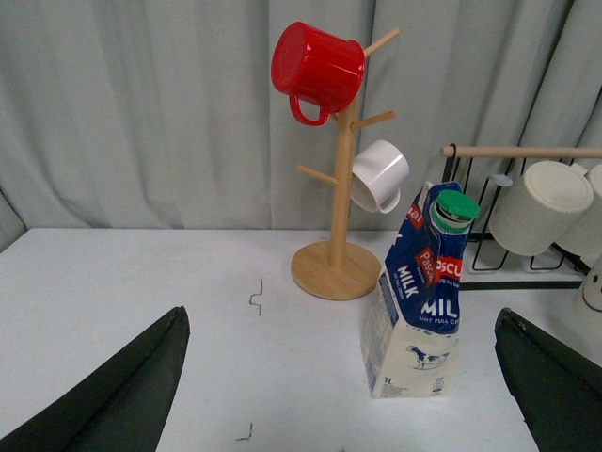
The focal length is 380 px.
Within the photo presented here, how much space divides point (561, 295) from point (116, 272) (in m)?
0.62

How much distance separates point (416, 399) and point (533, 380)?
1.044ft

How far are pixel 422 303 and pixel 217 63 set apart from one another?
14.55 inches

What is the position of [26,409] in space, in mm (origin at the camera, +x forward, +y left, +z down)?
(356, 262, 169)

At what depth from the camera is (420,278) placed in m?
0.32

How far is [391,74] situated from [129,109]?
0.34 m

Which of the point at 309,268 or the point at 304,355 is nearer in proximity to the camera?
the point at 304,355

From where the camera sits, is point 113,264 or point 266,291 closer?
point 266,291

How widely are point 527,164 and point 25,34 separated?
65.9 cm

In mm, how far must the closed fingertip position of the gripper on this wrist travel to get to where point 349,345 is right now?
345

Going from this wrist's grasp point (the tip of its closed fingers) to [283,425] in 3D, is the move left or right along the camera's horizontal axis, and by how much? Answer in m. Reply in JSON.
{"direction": "left", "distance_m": 0.025}

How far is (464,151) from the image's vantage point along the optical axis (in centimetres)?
46.6

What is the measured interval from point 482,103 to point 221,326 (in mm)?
453

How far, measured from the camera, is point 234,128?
51.1 cm

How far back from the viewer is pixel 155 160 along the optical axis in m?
0.54

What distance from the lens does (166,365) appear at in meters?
0.09

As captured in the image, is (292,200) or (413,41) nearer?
(413,41)

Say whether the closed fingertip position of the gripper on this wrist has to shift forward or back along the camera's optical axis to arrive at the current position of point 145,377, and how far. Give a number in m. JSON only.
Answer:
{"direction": "back", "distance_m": 0.025}

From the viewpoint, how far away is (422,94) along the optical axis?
1.586 feet

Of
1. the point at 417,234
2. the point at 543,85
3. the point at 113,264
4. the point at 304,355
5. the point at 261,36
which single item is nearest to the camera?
the point at 417,234

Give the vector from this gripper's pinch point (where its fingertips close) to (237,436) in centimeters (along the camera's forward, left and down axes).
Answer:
(23.4, 6.6, 16.2)

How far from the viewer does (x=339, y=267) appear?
1.708ft

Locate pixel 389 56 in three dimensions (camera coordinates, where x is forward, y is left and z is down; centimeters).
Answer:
(45.2, -10.7, -21.3)

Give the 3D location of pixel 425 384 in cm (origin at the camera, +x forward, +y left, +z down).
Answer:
(35.2, -11.8, 14.4)

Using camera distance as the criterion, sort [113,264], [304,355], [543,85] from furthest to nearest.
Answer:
[113,264], [543,85], [304,355]

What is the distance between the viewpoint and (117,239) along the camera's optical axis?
609 mm

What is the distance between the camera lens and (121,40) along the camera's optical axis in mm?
450
